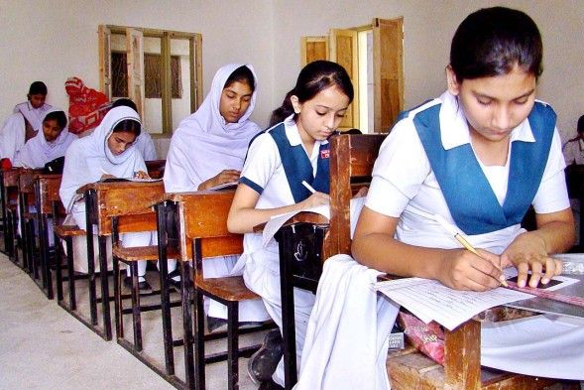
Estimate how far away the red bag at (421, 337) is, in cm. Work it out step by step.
Opposite edges: (397, 316), (444, 349)
Real span ≈ 11.7 cm
Span in pixels = √((444 − 397)² + (349 − 316)²) = 57 px
Focal length ≈ 680 px
Depth = focal length × real span ÷ span in pixels = 680 × 11.7 ÷ 57 = 139.6 cm
